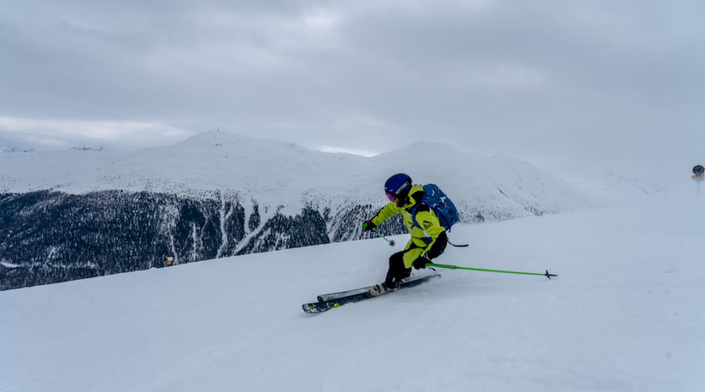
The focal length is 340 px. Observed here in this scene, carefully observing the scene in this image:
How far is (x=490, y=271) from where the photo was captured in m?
8.24

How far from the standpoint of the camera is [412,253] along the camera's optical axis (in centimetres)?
862

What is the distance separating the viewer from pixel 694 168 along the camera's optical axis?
21.8m

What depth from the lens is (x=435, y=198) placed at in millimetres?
8578

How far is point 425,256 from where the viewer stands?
7.72m

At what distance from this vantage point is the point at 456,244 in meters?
14.3

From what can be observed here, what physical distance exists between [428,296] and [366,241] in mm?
9337

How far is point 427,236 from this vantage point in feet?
28.6

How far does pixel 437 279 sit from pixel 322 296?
3435 mm

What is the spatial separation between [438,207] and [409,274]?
86.9 inches

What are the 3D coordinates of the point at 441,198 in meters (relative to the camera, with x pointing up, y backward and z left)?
(-0.06, -8.70, -2.29)

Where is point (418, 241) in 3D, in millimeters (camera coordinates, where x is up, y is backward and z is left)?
(-1180, -8805, -1723)

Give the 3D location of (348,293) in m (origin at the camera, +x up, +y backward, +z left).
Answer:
(-2.61, -9.07, 0.10)

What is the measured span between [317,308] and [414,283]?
293cm

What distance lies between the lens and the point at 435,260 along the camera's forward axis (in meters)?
12.4

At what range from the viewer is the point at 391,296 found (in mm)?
8461
